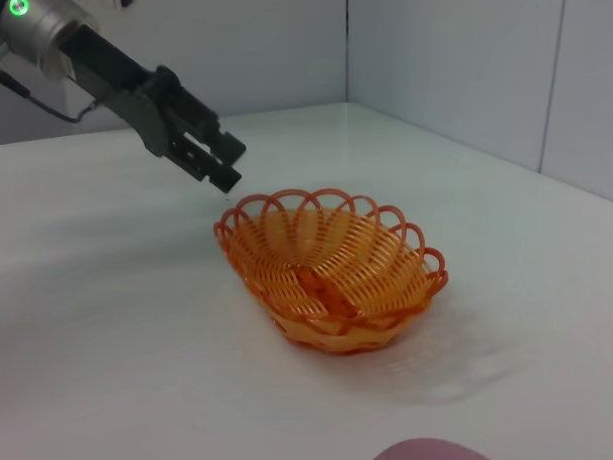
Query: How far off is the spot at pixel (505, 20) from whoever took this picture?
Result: I'd say 24.3 in.
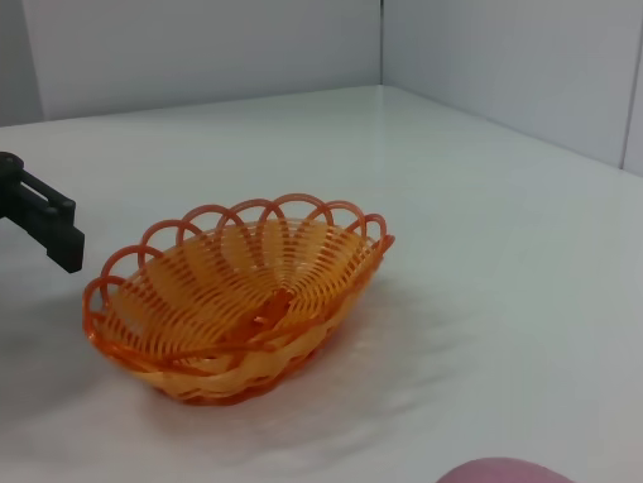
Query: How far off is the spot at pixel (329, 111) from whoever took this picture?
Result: I'd say 32.9 in.
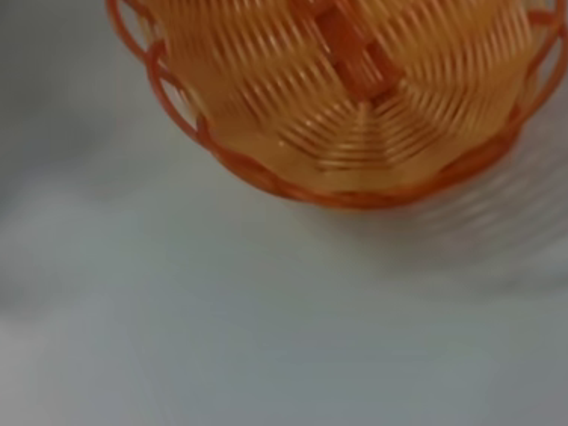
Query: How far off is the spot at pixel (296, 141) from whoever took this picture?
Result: I'd say 11.1 in.
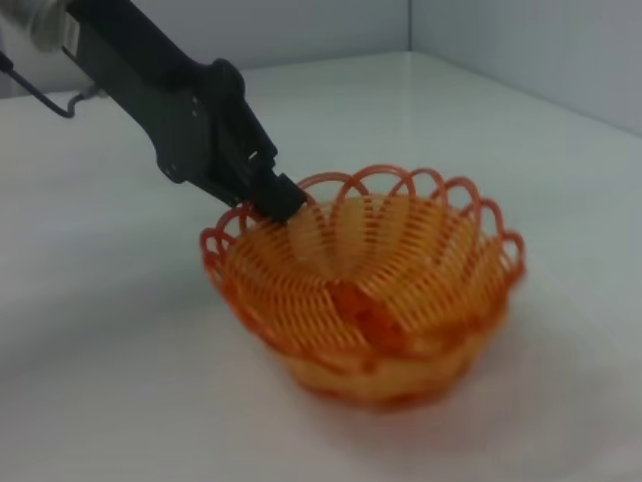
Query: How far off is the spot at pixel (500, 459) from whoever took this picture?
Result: I'd say 12.8 in.
